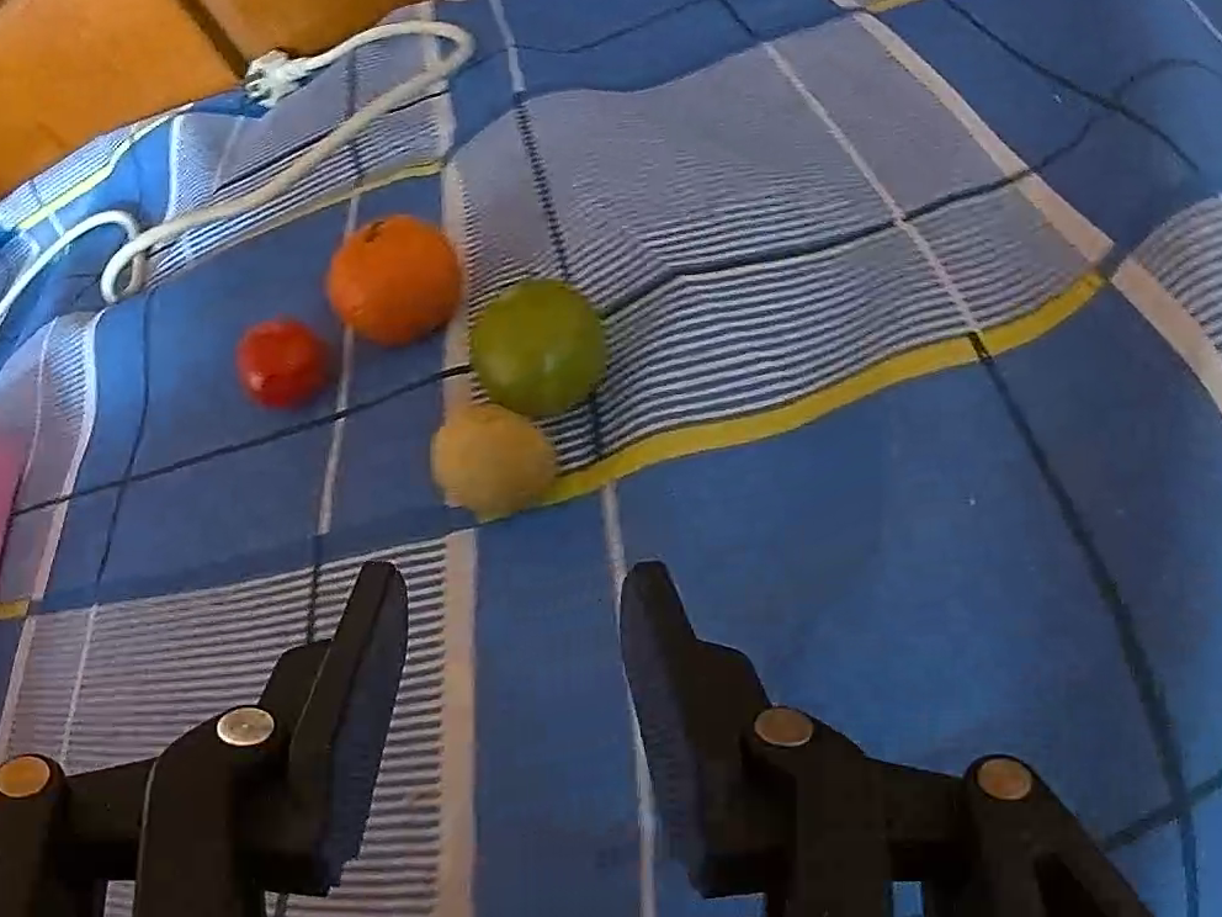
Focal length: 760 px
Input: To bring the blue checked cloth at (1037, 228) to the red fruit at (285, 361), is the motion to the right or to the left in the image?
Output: left
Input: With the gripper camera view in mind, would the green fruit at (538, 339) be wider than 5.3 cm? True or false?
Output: False.
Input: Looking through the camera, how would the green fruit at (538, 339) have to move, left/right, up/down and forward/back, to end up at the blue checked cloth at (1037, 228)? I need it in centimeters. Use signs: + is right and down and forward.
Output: +13, -3, -2
